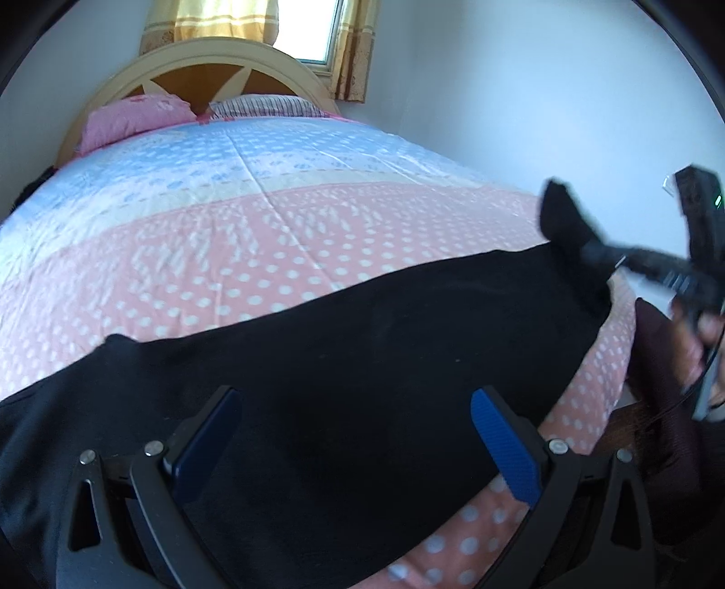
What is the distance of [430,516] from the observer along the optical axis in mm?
101

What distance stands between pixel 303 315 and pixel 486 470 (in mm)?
143

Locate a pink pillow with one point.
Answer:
(132, 118)

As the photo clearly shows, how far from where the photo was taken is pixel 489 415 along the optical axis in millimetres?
86

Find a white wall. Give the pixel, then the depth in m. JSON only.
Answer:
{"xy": [520, 113], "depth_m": 1.106}

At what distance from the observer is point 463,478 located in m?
0.12

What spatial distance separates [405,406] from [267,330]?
9.0 centimetres

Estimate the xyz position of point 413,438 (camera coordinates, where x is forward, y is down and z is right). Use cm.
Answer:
(12.7, 6.6, 3.0)

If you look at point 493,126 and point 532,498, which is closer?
point 532,498

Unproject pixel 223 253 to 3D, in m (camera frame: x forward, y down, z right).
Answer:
(0.229, -0.051, -0.119)

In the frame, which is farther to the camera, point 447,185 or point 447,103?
point 447,103

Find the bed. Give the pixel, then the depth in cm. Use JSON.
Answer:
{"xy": [271, 204], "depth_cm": 31.4}

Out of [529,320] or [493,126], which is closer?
[529,320]

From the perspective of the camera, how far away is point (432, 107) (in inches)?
63.62

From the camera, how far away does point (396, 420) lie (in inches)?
5.23

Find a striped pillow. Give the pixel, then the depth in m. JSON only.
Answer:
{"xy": [268, 106], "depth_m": 1.117}

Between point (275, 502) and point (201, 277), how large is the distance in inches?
7.07

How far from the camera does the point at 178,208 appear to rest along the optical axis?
0.921ft

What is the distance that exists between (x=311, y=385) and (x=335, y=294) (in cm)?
7.2

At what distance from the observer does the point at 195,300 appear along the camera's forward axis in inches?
7.23

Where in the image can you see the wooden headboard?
(199, 73)

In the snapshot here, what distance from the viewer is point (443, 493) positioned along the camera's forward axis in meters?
0.11
